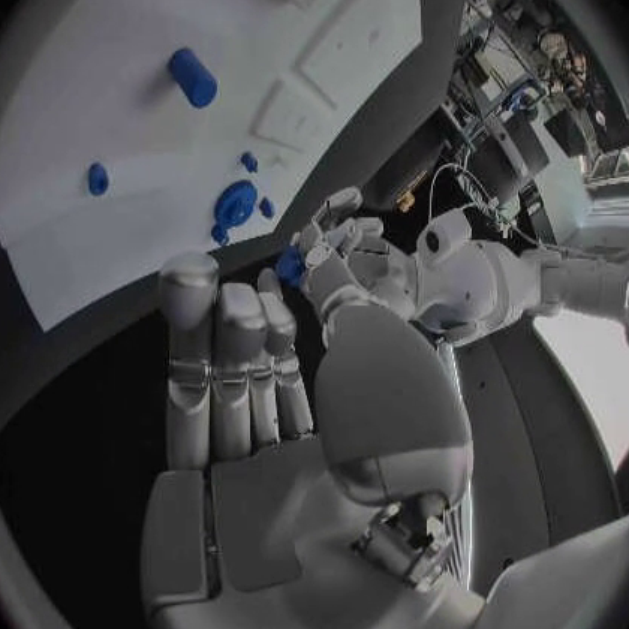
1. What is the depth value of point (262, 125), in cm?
15.9 centimetres
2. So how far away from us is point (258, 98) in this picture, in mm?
134 millimetres
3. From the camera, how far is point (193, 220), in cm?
19.9 centimetres
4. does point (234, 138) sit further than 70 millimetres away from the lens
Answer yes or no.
yes
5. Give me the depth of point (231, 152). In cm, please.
16.5 centimetres
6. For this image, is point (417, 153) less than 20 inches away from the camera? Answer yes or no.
no
